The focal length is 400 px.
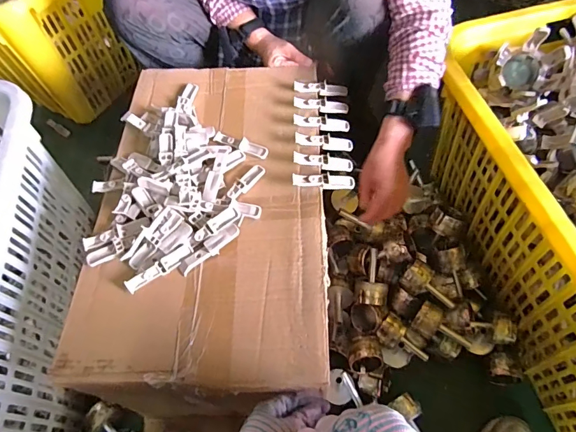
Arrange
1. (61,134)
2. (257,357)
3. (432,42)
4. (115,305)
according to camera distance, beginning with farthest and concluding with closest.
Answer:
(61,134) → (432,42) → (115,305) → (257,357)

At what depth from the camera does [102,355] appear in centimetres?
53.8

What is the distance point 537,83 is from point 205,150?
0.572 metres

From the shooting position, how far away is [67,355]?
543mm

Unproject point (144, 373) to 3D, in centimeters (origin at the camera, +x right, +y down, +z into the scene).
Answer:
(-18.5, 20.2, 52.0)

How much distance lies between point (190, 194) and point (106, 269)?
16.6 centimetres

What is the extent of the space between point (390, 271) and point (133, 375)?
51.3 cm

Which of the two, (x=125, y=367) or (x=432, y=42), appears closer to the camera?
(x=125, y=367)

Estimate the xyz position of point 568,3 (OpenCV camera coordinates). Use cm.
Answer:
(54.0, -40.8, 75.5)

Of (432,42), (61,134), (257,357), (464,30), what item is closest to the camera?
(257,357)

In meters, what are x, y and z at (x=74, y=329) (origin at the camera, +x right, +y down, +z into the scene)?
(-0.295, 0.158, 0.560)

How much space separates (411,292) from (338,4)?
539mm

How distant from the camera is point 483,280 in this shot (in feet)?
2.806

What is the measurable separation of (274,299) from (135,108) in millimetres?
482

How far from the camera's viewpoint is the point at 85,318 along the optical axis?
22.29 inches

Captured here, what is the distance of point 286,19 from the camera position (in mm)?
870

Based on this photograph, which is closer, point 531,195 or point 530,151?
point 531,195

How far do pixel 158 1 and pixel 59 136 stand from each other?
28.65 inches

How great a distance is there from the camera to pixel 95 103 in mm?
1302

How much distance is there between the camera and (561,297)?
1.925 ft

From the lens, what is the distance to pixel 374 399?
746 millimetres

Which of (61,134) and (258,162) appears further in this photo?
(61,134)

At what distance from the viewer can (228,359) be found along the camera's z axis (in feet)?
1.699
